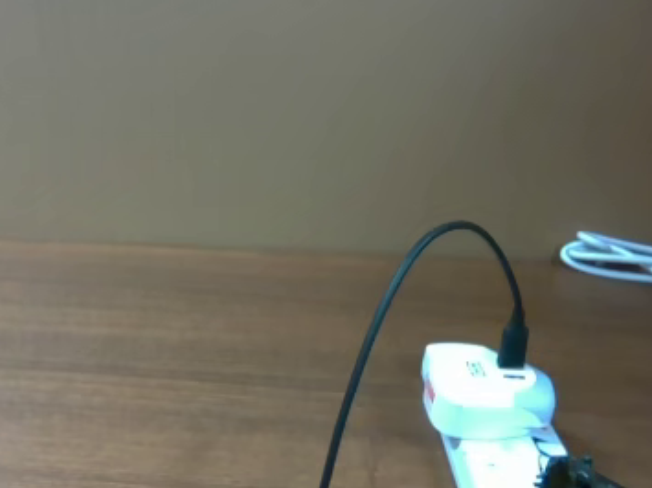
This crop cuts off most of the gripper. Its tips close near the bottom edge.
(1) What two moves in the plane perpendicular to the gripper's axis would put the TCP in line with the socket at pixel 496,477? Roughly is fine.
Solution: 13 cm right / 16 cm down
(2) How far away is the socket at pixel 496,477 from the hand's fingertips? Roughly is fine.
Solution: 27 cm
